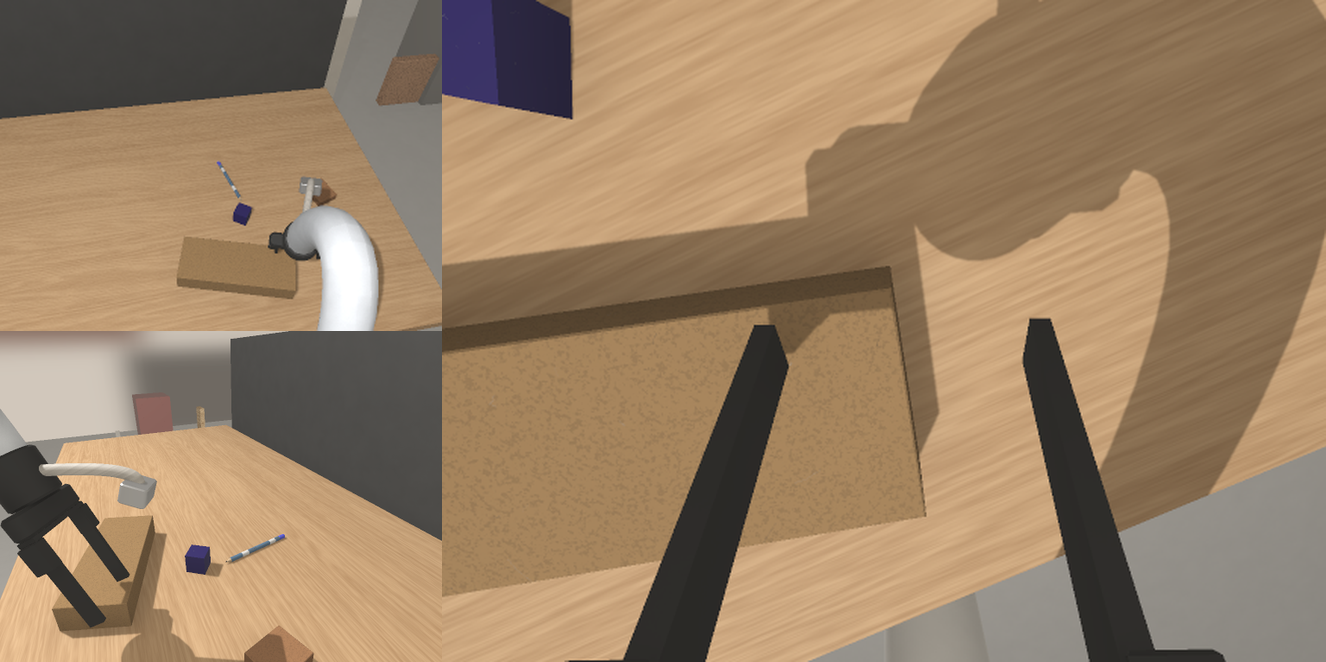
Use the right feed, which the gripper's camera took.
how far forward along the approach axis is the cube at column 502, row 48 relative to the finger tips roughly 5.5 centimetres
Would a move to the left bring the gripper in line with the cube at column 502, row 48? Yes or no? yes
